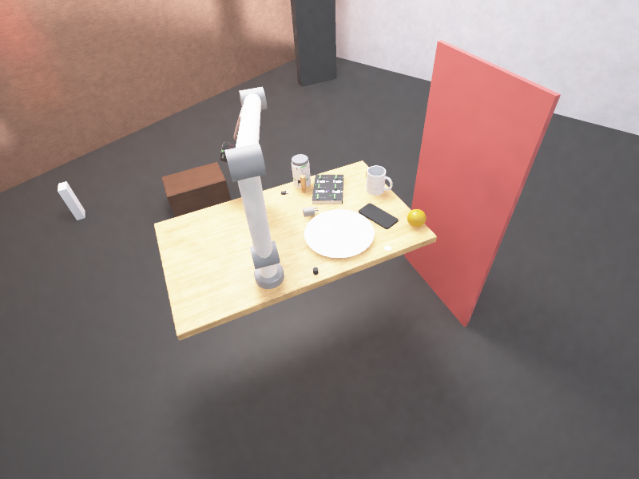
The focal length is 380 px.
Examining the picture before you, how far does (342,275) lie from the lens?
1.269 meters

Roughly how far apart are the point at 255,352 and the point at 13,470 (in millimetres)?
1102

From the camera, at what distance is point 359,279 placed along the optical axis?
2254 millimetres

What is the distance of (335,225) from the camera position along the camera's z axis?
55.73 inches

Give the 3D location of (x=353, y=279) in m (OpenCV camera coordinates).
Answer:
(0.201, 0.234, 2.260)

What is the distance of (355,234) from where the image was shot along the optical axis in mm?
1378

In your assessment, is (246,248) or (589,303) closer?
(246,248)

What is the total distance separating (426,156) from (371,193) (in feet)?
1.506

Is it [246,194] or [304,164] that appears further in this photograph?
[304,164]

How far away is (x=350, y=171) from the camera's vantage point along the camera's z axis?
5.457 feet

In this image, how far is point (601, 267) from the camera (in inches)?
87.71

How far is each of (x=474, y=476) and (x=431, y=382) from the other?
1.293 ft

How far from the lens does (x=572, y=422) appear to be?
1641 mm

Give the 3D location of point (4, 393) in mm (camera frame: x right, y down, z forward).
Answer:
(-1535, 749, 1863)

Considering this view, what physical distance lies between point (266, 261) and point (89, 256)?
190.8 cm

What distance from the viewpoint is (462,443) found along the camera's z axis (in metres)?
1.605

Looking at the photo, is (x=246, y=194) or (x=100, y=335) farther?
(x=100, y=335)

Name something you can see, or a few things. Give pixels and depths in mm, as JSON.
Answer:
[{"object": "plate", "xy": [339, 233], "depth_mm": 1385}, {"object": "jar", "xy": [300, 169], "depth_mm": 1519}, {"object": "phone", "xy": [378, 215], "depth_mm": 1435}, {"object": "mug", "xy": [377, 183], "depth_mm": 1492}]
